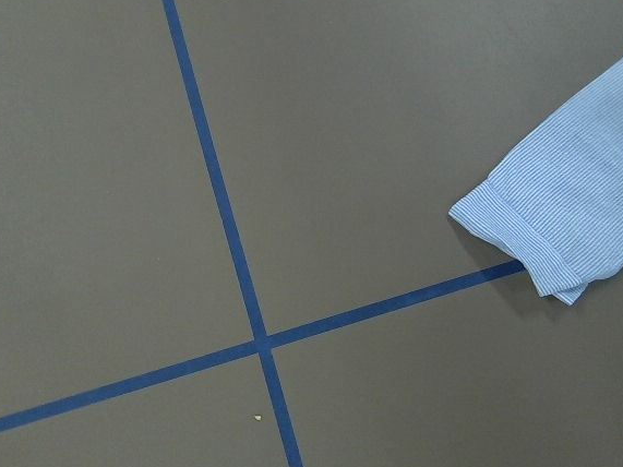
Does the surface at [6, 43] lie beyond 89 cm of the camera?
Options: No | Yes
No
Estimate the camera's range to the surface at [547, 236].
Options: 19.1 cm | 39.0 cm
39.0 cm
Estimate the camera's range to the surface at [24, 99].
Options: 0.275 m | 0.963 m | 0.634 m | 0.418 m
0.418 m
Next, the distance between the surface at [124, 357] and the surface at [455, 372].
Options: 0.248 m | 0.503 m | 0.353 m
0.248 m
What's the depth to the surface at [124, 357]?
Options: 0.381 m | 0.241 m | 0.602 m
0.381 m
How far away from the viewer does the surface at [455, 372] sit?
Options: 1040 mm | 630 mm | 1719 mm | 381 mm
381 mm
